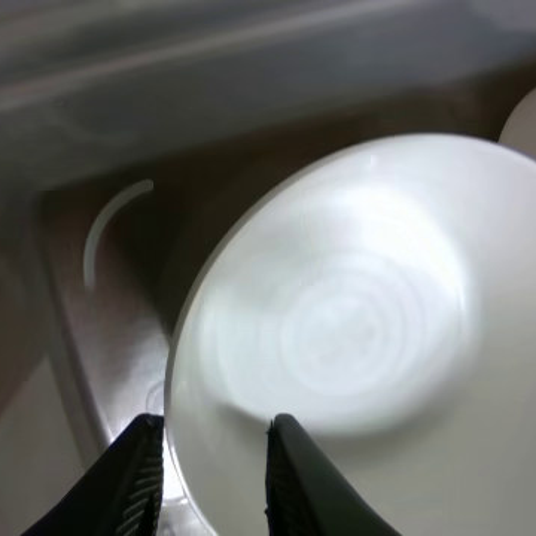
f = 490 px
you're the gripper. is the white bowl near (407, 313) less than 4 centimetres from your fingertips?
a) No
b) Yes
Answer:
a)
